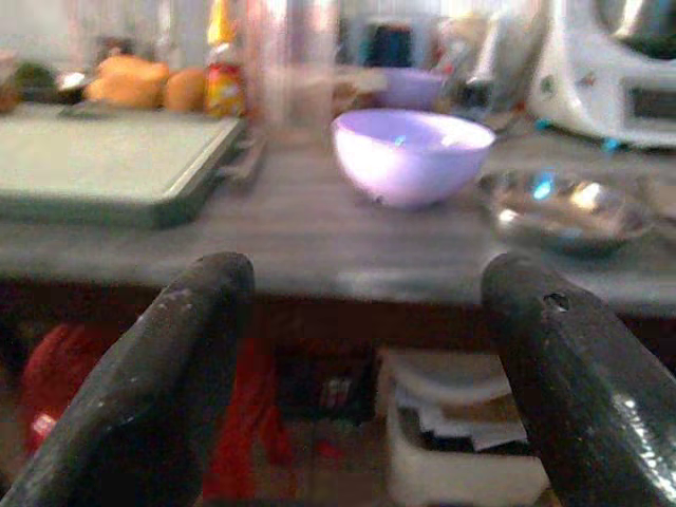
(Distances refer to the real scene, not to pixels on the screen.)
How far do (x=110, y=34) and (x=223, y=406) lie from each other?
0.79 meters

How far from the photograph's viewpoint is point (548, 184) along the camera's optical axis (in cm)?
39.2

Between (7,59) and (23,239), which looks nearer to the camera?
(23,239)

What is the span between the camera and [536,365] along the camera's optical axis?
0.07 meters

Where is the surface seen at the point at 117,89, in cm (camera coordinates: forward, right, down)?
(54.7, -28.7, -20.9)

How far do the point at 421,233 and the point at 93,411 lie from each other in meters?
0.30

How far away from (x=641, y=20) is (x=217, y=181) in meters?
0.67

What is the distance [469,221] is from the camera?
35.5cm

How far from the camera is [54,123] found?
470 mm

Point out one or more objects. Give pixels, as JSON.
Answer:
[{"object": "lilac bowl", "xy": [409, 153]}]

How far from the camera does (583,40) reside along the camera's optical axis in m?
0.65

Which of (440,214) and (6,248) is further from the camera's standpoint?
(440,214)

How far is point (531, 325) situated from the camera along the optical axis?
0.07 metres

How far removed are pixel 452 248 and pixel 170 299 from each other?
0.884 feet

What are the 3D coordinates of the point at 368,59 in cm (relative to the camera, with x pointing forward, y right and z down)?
(81.1, 4.8, -36.5)

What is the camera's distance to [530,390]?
0.245ft

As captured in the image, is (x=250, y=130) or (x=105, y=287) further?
(x=250, y=130)

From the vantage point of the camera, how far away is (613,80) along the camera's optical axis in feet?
2.07
